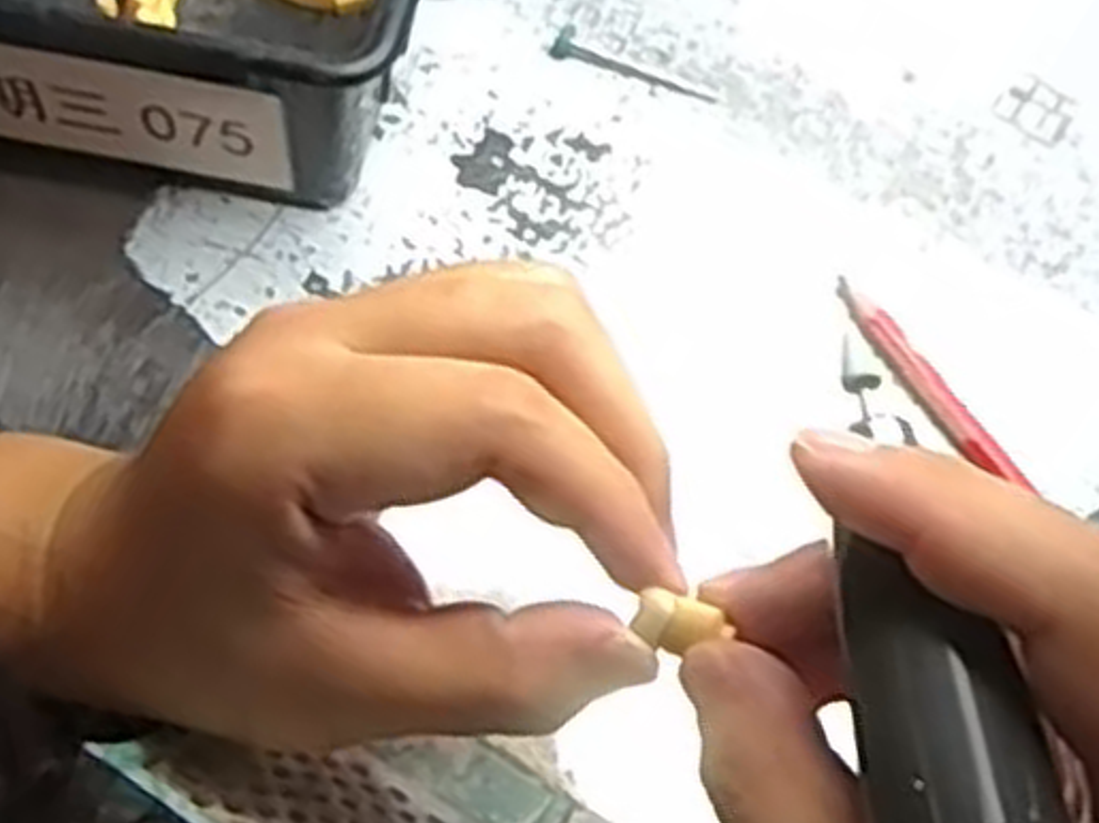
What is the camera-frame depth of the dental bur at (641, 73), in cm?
41.9
